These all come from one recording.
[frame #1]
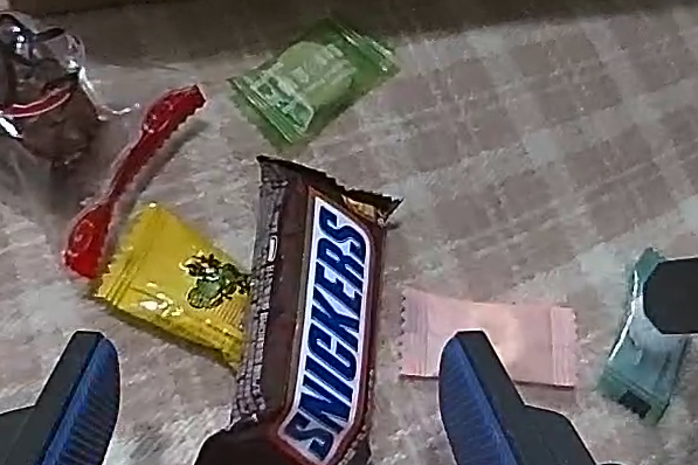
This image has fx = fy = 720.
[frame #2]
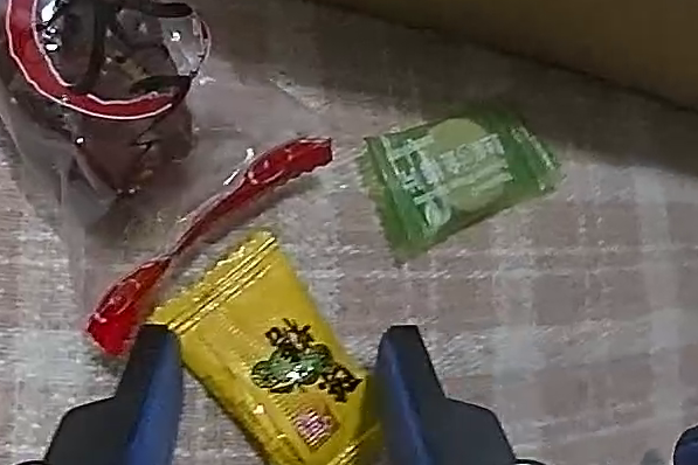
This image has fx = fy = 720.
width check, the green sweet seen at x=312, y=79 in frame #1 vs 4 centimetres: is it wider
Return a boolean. False
